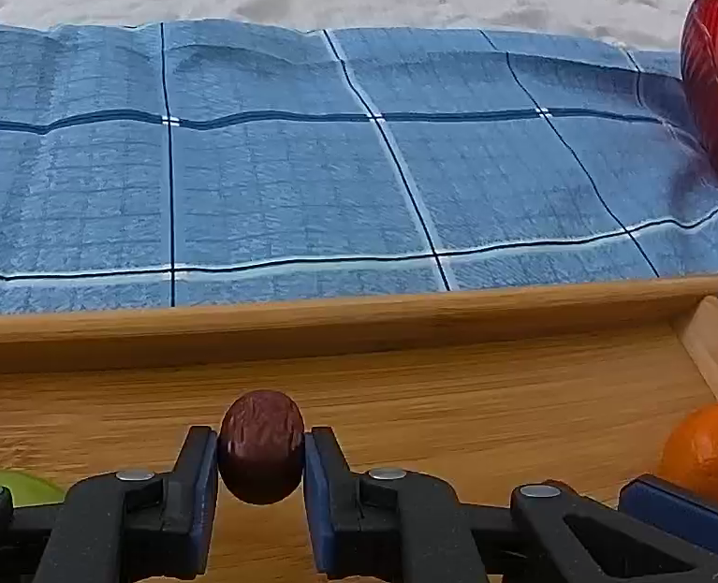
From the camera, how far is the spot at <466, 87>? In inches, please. Around 15.9in
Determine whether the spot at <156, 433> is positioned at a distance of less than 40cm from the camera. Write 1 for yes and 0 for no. 1
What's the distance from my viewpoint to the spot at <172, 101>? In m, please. Around 0.338m
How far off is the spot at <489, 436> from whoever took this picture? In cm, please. Around 22.0cm
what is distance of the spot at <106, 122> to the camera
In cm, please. Around 31.3cm
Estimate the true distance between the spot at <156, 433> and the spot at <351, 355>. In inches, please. Around 2.8in
